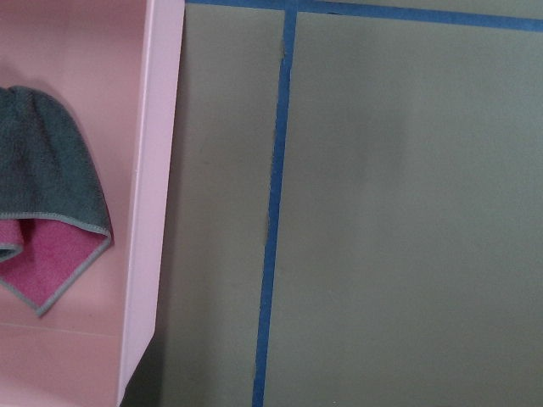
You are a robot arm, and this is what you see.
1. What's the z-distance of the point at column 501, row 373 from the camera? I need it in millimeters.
353
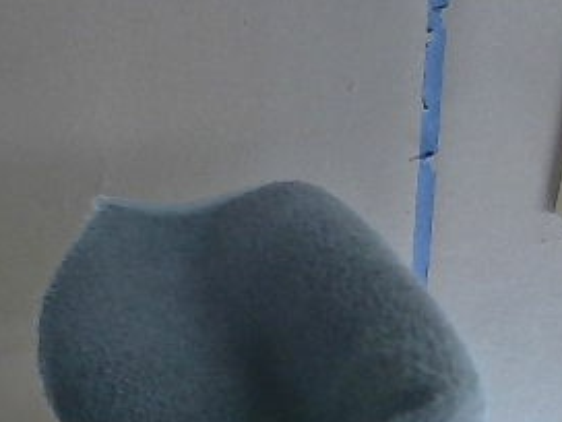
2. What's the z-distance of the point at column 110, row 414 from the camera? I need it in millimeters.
207
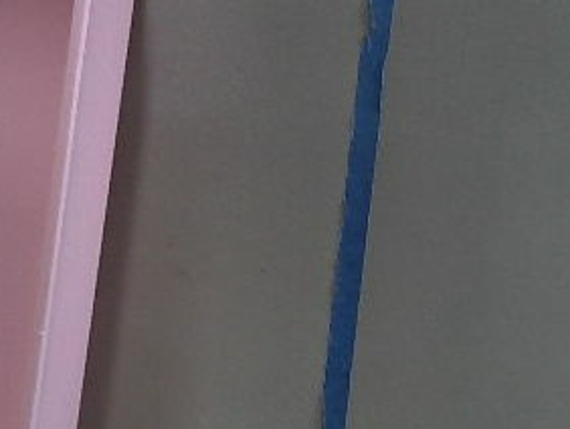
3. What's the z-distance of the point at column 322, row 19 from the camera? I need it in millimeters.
348
